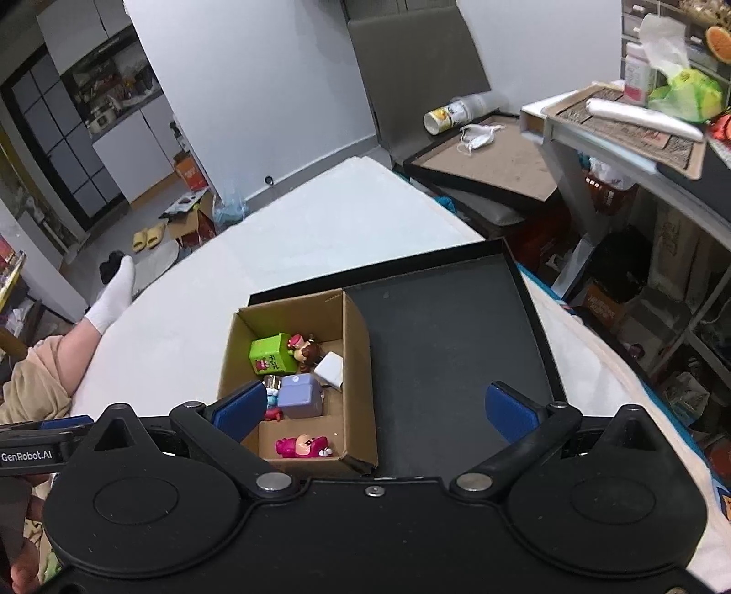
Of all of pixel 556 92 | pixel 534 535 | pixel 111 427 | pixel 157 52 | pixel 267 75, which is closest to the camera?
pixel 534 535

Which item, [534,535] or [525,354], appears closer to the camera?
[534,535]

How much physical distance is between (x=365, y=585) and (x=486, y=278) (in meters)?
0.480

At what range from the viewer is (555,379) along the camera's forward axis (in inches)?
13.75

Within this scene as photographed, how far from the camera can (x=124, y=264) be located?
765mm

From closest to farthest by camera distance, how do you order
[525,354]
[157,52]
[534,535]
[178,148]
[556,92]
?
[534,535] < [525,354] < [556,92] < [157,52] < [178,148]

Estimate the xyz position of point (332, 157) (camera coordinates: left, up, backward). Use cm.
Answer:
(23.1, 80.1, -175.7)

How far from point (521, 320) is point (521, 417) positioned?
1.197 feet

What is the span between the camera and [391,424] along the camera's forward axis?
39.1cm

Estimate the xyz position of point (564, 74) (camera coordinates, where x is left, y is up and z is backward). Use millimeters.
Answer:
(-487, 584, -624)

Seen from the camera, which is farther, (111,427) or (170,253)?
(170,253)

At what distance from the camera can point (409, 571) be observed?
37 mm

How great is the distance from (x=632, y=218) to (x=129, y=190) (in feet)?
10.459

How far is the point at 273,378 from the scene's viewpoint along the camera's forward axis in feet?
1.388

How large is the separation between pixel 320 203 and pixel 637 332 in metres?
0.969

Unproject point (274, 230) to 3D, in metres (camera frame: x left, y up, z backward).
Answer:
(0.215, 0.155, -0.701)

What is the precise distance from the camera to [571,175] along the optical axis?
0.429 meters

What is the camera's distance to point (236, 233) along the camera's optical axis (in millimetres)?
734

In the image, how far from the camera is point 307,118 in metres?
1.543

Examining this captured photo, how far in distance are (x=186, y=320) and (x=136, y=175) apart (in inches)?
97.06

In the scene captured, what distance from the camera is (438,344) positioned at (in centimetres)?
43.9

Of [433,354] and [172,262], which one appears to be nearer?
[433,354]

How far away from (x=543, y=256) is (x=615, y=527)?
0.860m
